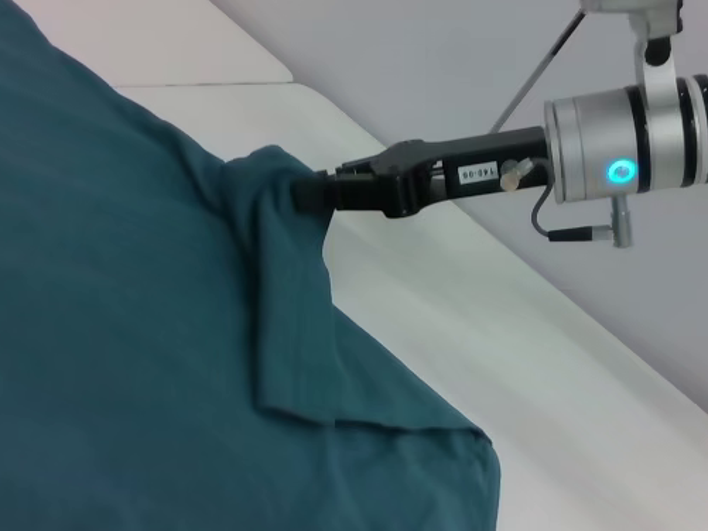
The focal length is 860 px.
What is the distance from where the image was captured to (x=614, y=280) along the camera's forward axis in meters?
0.775

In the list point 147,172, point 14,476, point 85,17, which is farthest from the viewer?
point 85,17

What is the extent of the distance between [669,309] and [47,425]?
23.16 inches

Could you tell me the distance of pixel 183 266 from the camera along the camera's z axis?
0.460 meters

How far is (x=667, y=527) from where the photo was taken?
546mm

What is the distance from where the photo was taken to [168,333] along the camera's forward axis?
0.407 meters

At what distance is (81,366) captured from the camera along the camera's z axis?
357mm

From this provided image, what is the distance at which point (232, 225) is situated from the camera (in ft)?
1.709

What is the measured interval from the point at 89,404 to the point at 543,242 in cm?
53.6

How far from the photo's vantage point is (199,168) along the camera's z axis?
543 millimetres

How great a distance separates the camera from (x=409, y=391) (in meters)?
0.480

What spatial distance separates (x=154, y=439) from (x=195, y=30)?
51.8 centimetres

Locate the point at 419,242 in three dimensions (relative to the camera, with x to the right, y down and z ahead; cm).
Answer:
(5.2, -1.9, 68.5)

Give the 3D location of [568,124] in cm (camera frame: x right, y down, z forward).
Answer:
(11.1, -7.3, 44.6)

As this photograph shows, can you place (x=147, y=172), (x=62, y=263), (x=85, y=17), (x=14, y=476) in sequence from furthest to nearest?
(x=85, y=17) → (x=147, y=172) → (x=62, y=263) → (x=14, y=476)

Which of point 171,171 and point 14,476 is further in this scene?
point 171,171

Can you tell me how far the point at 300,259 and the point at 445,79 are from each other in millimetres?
360

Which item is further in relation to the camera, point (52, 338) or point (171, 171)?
point (171, 171)

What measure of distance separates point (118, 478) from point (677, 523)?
391mm

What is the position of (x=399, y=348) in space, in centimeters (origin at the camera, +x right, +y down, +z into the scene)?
(2.8, 5.1, 52.9)

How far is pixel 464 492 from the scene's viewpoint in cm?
43.8

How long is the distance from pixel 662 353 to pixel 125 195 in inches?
20.14

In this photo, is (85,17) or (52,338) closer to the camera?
(52,338)
